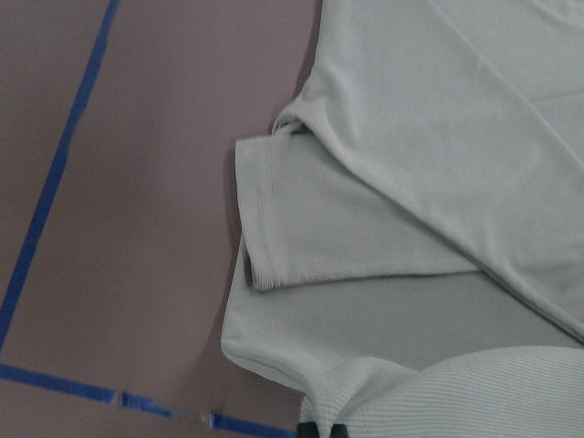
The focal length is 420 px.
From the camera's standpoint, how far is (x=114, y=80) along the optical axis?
336 mm

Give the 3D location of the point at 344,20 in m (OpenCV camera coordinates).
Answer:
(0.046, -0.177, 0.373)

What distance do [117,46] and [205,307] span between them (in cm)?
22.0

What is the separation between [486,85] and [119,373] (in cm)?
40.2

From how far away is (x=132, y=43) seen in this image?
0.34 metres

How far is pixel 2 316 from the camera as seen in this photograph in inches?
12.21

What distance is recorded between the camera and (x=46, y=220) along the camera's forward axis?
320 millimetres

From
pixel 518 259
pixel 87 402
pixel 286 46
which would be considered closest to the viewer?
pixel 87 402

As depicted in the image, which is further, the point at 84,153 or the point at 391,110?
the point at 391,110

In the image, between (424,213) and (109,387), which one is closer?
(109,387)

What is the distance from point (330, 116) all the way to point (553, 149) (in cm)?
22.1

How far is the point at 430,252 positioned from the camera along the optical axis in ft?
1.23

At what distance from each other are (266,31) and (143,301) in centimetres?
24.4

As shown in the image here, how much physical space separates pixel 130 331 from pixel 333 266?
0.17 metres

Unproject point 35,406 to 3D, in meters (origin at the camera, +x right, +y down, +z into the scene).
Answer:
(-0.189, 0.136, 0.310)

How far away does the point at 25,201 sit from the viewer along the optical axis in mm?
318

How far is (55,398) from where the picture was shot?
31.3 centimetres

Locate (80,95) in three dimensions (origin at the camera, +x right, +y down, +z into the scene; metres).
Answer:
(-0.165, -0.098, 0.330)

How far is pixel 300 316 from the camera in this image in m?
0.35

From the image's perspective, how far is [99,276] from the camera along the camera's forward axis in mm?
324

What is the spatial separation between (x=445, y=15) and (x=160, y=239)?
1.067 feet

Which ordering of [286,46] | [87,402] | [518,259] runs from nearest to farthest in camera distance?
[87,402]
[286,46]
[518,259]
